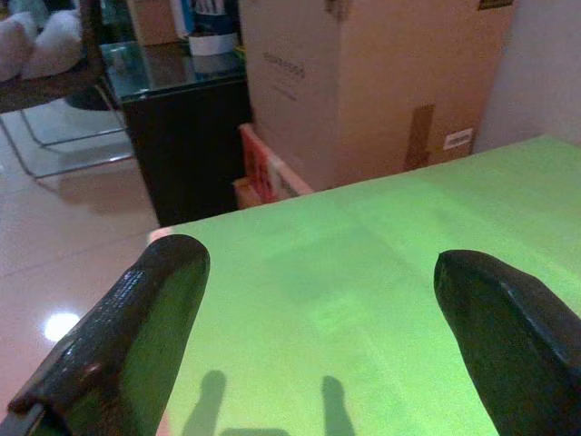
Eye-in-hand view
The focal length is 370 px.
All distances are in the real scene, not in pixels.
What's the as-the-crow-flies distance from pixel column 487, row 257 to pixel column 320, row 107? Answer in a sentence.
In the real scene, pixel column 487, row 257 and pixel column 320, row 107 are separated by 471 mm, point to point.
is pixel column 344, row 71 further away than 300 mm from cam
yes
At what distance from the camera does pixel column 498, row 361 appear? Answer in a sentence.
Measured from the camera, pixel column 498, row 361 is 74 mm away.
